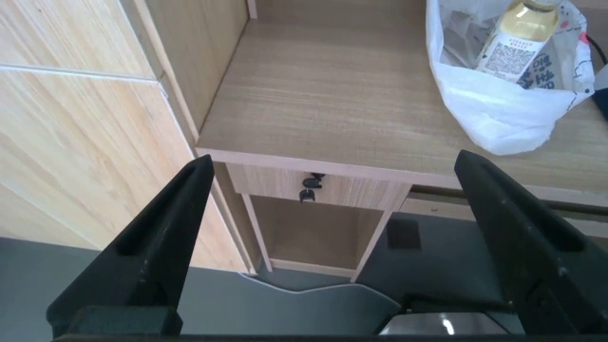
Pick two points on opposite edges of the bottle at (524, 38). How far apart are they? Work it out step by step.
Actual span ≈ 6.1 cm
Edge pixels: (499, 21), (541, 49)
Span in pixels = √((541 - 499)² + (49 - 21)²) = 50 px
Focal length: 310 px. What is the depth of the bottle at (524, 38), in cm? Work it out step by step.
Depth = focal length × actual span / span in pixels = 310 × 6.1 / 50 = 37.8 cm
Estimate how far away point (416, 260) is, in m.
1.042
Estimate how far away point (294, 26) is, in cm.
57.3
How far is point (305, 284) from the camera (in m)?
0.996
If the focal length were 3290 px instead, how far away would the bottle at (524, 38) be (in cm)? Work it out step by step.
Depth = focal length × actual span / span in pixels = 3290 × 6.1 / 50 = 401.4 cm
